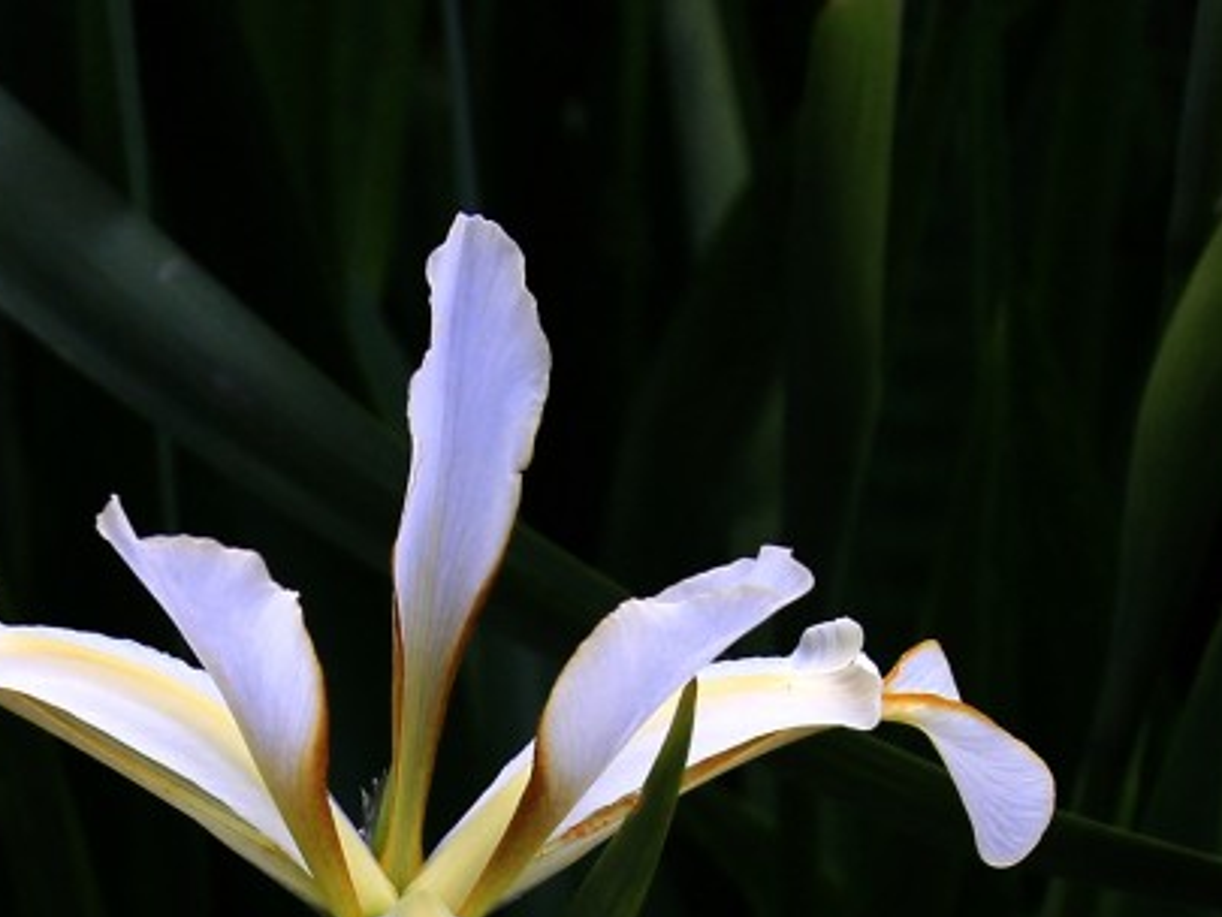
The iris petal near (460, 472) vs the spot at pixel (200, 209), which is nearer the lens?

I'd say the iris petal near (460, 472).

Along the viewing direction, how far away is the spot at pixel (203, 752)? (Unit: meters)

Depth: 0.411 meters.

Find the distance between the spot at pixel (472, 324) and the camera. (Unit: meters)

Around 0.401 meters.

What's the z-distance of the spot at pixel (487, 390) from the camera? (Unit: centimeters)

Roughly 40.4 centimeters.

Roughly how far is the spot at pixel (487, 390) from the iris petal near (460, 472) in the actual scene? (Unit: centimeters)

Roughly 0.9 centimeters in a straight line.

